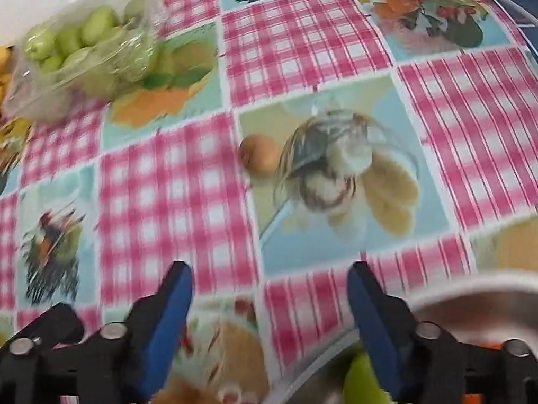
In this picture, the small brown fruit @ 261,151 is positioned, with respect to the steel plate @ 533,289, to the left.
toward the small brown fruit @ 261,151, the camera-relative depth direction for the steel plate @ 533,289: farther
In image terms, the vertical direction the steel plate @ 533,289 must move to reach the small brown fruit @ 261,151 is up.
